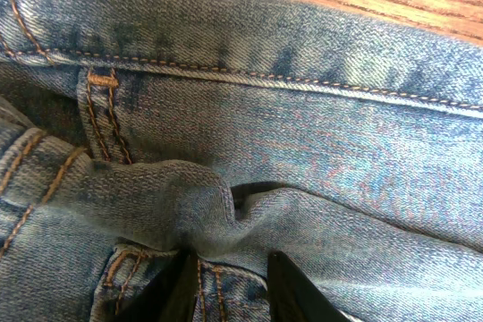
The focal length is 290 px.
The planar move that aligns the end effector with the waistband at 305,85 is 21 mm to the right and 56 mm up.
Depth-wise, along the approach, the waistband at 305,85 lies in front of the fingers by 11 mm.
